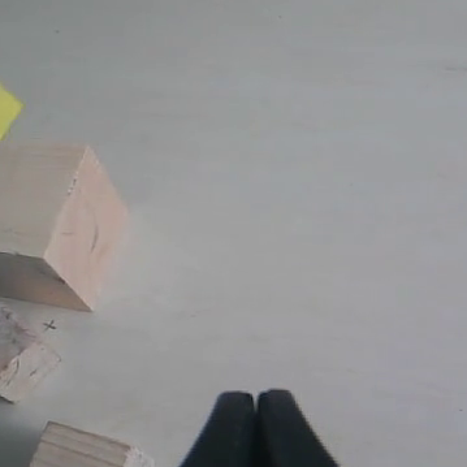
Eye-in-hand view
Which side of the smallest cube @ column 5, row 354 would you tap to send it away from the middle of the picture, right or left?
right
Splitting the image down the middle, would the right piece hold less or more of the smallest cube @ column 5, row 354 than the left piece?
less
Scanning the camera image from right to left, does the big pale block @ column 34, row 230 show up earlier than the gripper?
no
